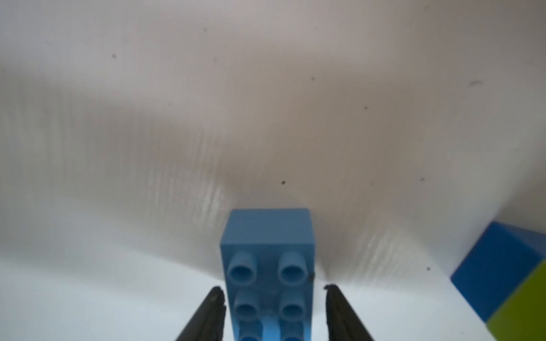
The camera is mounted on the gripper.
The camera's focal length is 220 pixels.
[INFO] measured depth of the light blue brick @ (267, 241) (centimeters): 7.1
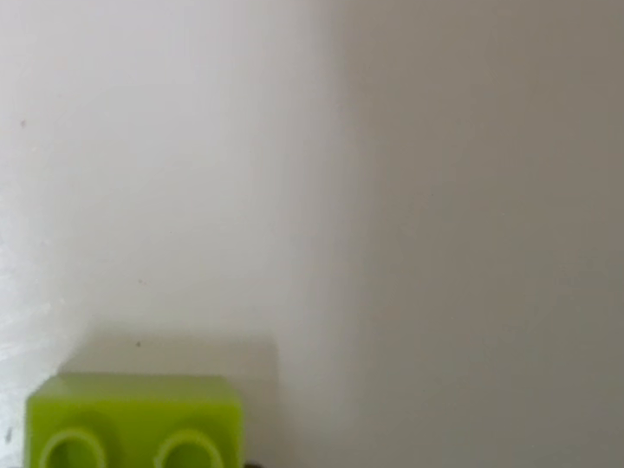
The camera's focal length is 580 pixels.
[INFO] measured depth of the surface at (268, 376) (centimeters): 10.5
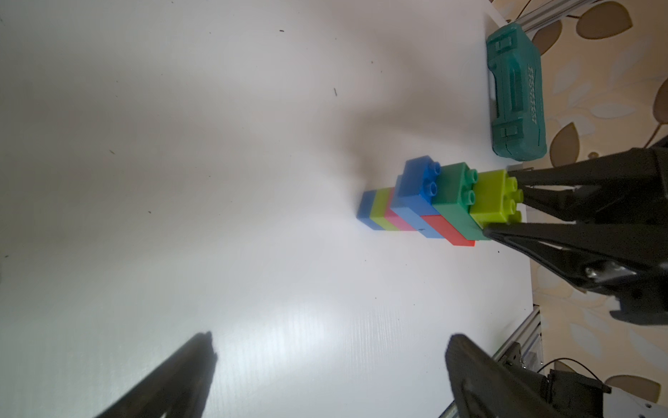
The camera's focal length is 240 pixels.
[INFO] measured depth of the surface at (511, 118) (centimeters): 48.0
